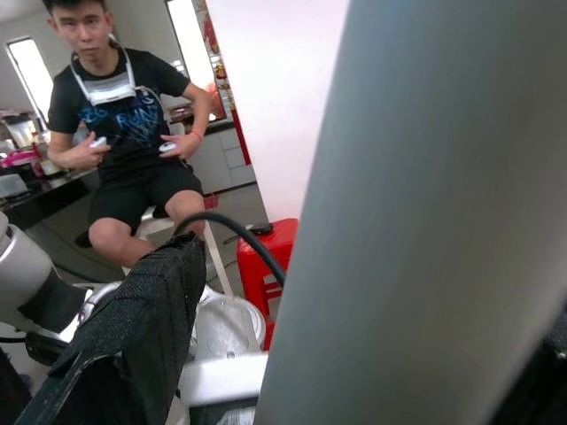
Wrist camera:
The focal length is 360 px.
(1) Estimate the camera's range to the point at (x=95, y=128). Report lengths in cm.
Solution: 115.7 cm
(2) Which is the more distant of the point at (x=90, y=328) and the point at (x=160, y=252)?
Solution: the point at (x=160, y=252)
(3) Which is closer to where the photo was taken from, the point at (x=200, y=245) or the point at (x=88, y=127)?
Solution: the point at (x=200, y=245)
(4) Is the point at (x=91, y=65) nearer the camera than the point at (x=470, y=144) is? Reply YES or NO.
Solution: NO
